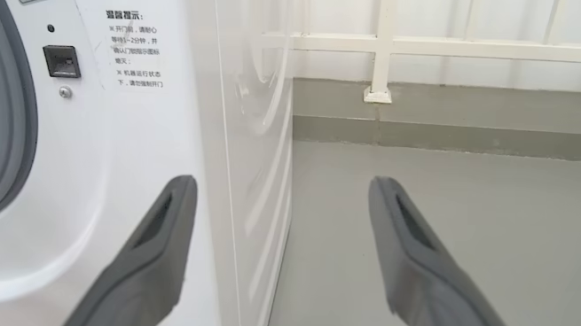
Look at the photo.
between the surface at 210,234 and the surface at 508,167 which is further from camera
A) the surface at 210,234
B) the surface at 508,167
B) the surface at 508,167

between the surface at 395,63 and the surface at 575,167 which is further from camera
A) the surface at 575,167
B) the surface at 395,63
B) the surface at 395,63

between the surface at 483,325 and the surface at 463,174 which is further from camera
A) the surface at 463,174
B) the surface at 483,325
A) the surface at 463,174

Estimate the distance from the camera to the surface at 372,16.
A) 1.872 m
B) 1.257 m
B) 1.257 m

